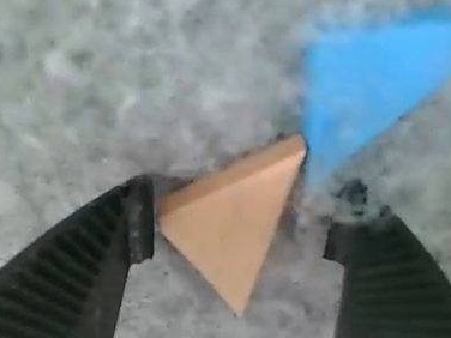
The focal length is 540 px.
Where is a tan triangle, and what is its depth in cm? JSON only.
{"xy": [221, 221], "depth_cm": 11.3}
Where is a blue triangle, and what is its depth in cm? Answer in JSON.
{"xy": [370, 74], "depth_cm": 9.6}
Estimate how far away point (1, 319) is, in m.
0.084
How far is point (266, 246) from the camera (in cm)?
11.4
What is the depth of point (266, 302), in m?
0.132
